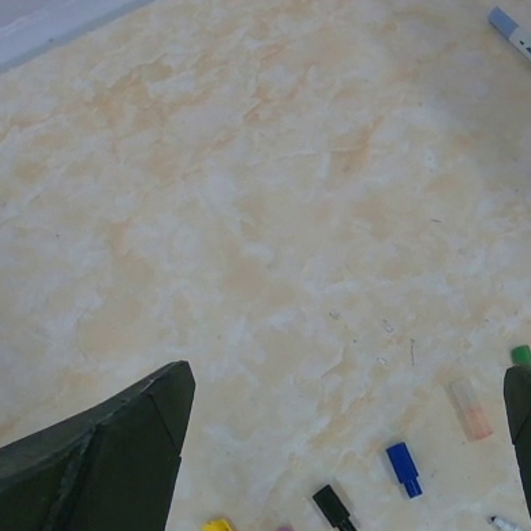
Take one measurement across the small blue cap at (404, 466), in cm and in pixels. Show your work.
Real size ≈ 3.3 cm
Endpoints: (395, 446), (417, 495)
Size in the image = √((417 - 395)² + (495 - 446)²) = 54 px
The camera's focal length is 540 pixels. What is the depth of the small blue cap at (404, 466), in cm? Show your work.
Depth = focal length · real size / size in the image = 540 · 3.3 / 54 = 33.0 cm
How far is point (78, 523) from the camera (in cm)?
8.7
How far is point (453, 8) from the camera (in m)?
0.477
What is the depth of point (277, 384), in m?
0.363
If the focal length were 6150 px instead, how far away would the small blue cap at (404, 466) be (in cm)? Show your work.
Depth = focal length · real size / size in the image = 6150 · 3.3 / 54 = 375.8 cm
